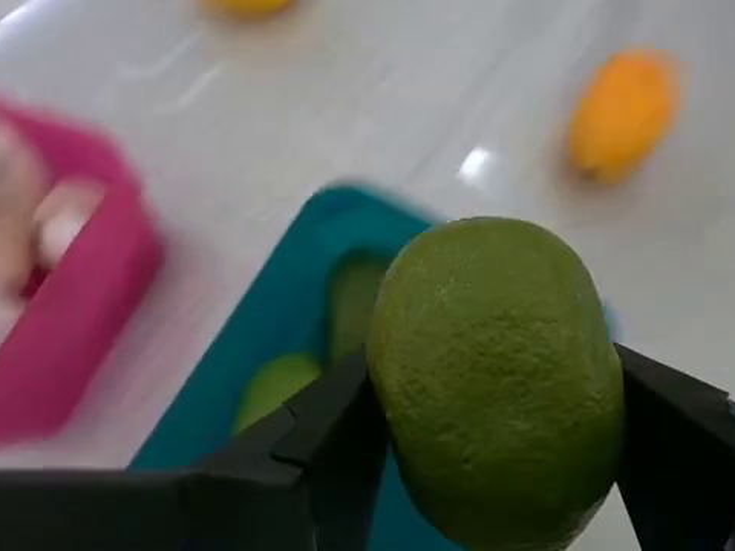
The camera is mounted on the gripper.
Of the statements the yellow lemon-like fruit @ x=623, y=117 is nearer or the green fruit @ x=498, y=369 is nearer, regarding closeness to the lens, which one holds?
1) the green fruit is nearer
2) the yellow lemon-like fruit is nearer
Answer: 1)
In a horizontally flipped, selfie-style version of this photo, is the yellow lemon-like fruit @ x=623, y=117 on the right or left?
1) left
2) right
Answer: 1)
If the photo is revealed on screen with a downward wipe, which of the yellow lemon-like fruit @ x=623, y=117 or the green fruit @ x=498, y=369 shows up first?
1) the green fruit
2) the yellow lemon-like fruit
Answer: 2)
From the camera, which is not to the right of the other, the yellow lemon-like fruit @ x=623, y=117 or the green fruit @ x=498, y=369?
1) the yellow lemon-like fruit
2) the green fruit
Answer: 2)
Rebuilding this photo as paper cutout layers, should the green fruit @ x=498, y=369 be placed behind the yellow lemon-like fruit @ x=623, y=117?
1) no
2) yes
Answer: 1)
